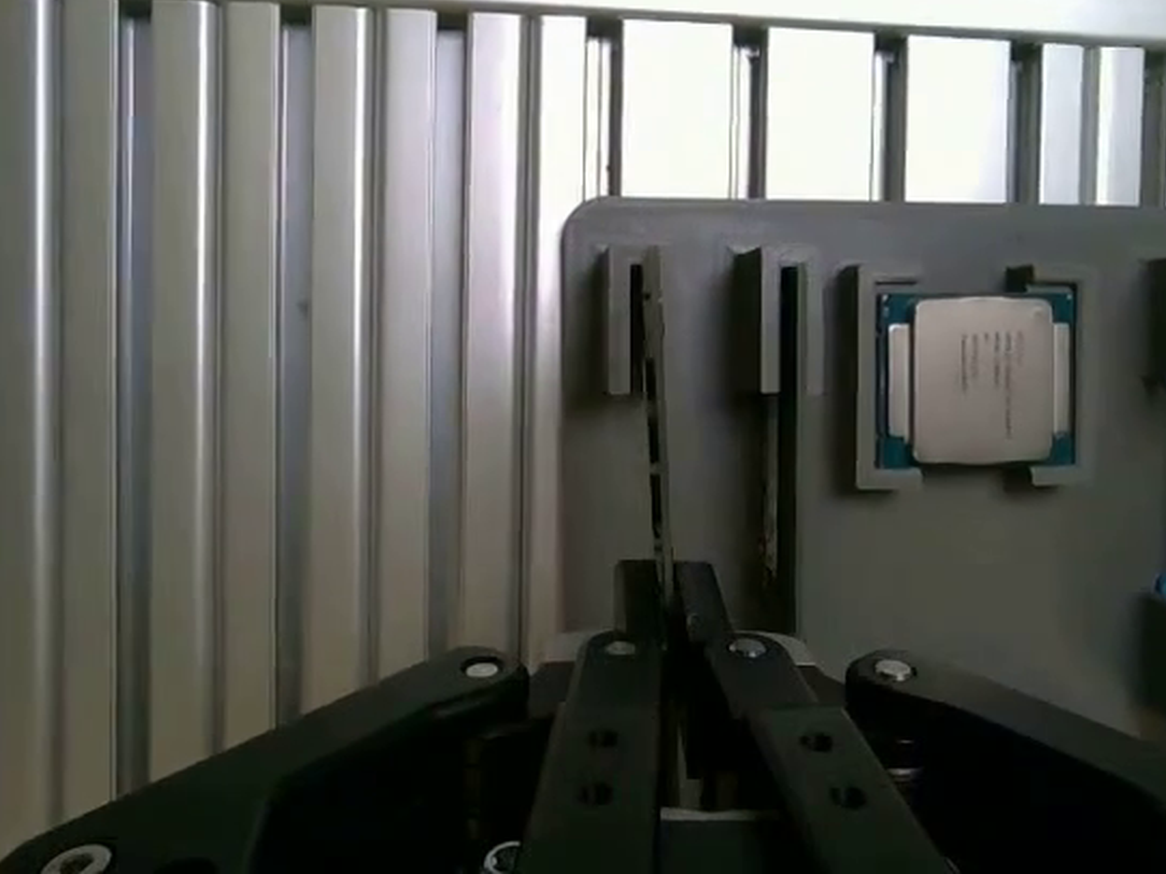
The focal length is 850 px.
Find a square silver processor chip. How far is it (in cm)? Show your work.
Position in the image: (979, 347)
Edge pixels: (983, 298), (983, 463)
Span in the image = 463 - 298 = 165 px
True span ≈ 4.2 cm
Depth = focal length × true span / span in the image = 850 × 4.2 / 165 = 21.6 cm
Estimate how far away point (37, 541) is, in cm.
21.8
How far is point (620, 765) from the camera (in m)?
0.084
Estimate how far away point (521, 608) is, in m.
0.228
